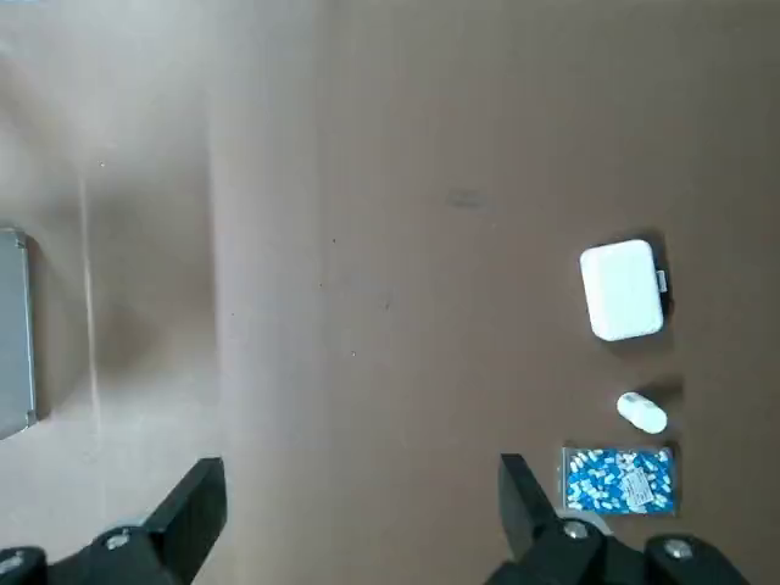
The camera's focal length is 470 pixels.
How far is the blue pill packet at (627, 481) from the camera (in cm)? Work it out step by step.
Actual span ≈ 13.3 cm
Endpoints: (563, 481), (674, 481)
Apparent span = 674 − 563 = 111 px
Depth = focal length × actual span ÷ apparent span = 470 × 13.3 ÷ 111 = 56.3 cm
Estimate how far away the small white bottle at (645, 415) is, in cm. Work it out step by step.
Actual span ≈ 5.9 cm
Endpoints: (621, 397), (663, 428)
Apparent span = √((663 − 621)² + (428 − 397)²) = 52 px
Depth = focal length × actual span ÷ apparent span = 470 × 5.9 ÷ 52 = 53.3 cm
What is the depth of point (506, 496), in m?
0.131
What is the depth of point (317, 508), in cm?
59.2
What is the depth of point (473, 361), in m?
0.574
